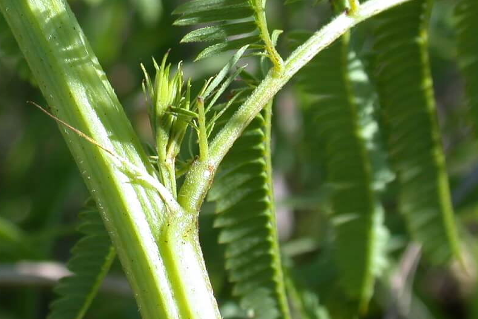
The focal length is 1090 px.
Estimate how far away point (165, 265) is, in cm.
14.8
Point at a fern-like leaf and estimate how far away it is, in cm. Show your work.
Pixel: (346, 163)
Edges: (330, 47), (364, 310)
Span in the image = sqrt((364 - 330)^2 + (310 - 47)^2) = 265 px
Real span ≈ 4.7 cm
Depth = focal length * real span / span in the image = 1090 * 4.7 / 265 = 19.3 cm
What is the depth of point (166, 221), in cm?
14.9
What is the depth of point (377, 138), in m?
0.193
